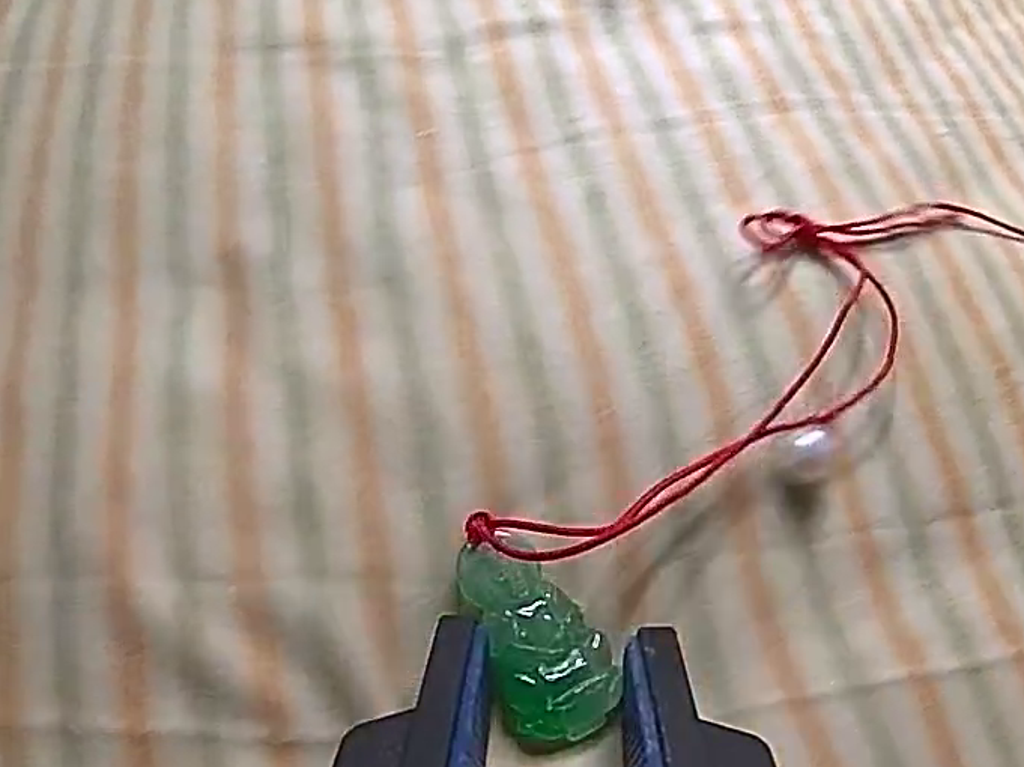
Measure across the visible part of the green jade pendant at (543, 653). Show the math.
Actual size ≈ 2.7 cm
Edge pixels: (507, 560), (579, 743)
Size in pixels = √((579 - 507)² + (743 - 560)²) = 197 px
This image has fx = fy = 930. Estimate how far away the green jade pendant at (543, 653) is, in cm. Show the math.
Distance = focal length · actual size / size in pixels = 930 · 2.7 / 197 = 12.7 cm
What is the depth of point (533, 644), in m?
0.120
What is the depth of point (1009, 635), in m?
0.131
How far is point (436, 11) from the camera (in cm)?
18.6
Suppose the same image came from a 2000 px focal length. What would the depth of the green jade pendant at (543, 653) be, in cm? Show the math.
Distance = focal length · actual size / size in pixels = 2000 · 2.7 / 197 = 27.4 cm
